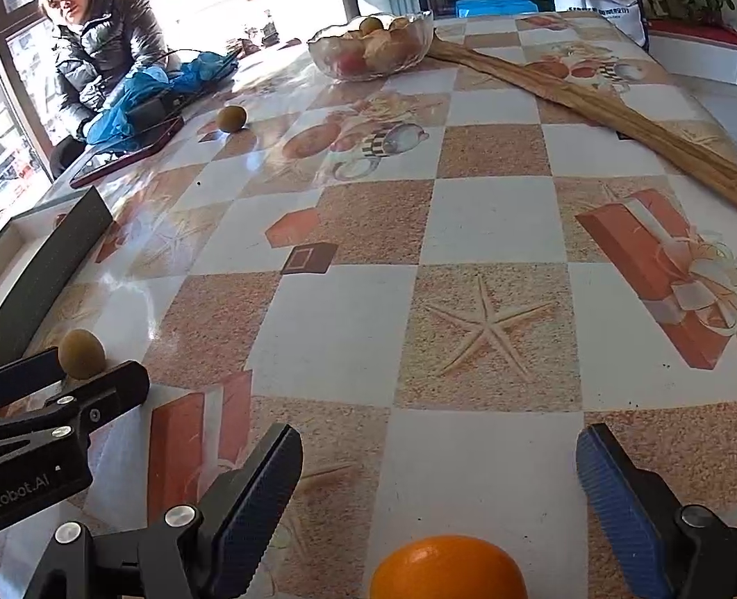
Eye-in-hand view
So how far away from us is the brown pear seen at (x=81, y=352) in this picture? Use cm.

18 cm

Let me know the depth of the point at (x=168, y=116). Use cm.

46 cm

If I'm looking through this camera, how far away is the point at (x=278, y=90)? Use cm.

41 cm

